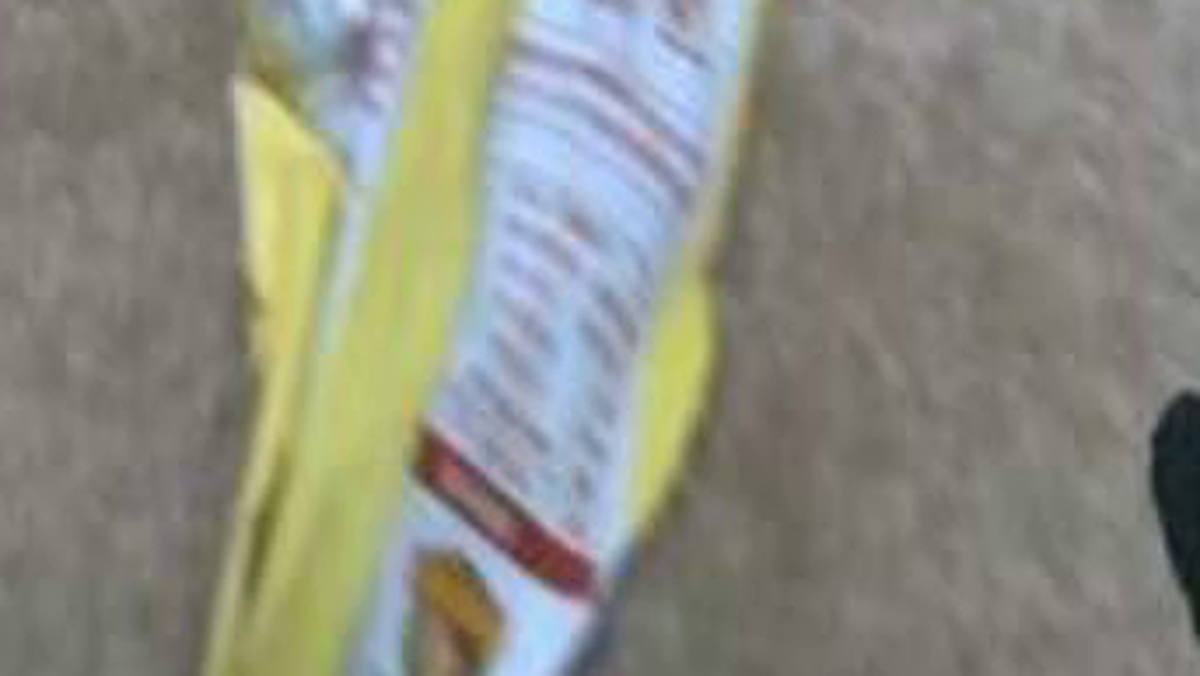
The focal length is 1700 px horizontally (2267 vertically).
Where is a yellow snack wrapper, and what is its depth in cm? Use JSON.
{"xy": [488, 103], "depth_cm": 19.5}
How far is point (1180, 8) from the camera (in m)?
0.208
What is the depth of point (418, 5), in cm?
19.5
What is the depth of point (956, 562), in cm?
18.9
